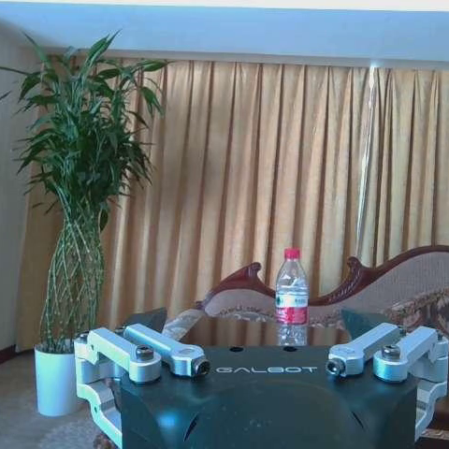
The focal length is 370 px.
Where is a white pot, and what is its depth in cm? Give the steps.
Pixel: (54, 369)
Edges: (57, 354), (60, 415)
Apparent span = √((60 - 57)² + (415 - 354)²) = 61 px
Physical span ≈ 34.4 cm
Depth = focal length · physical span / apparent span = 370 · 34.4 / 61 = 208.7 cm
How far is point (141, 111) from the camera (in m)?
2.800
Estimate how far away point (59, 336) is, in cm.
205.4
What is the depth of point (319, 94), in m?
2.708
